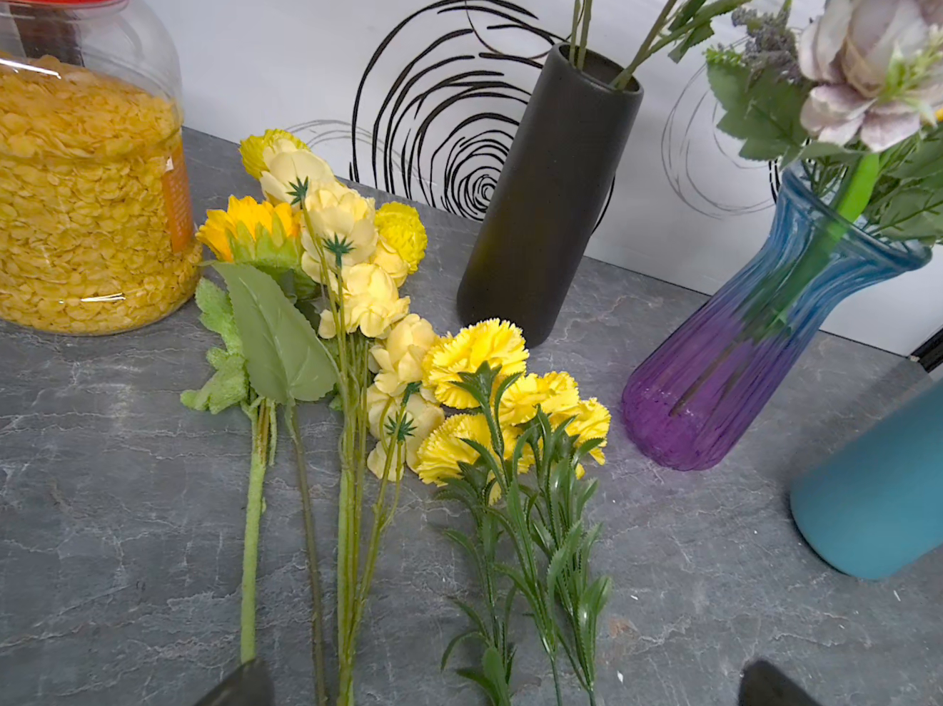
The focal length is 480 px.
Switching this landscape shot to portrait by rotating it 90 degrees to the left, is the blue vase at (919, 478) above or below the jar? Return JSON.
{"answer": "above"}
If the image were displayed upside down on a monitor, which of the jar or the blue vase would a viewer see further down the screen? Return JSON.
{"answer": "the jar"}
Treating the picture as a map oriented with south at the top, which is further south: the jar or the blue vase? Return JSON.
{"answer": "the jar"}
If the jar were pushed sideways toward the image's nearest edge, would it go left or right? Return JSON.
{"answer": "left"}
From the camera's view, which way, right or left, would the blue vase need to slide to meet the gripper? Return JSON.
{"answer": "left"}
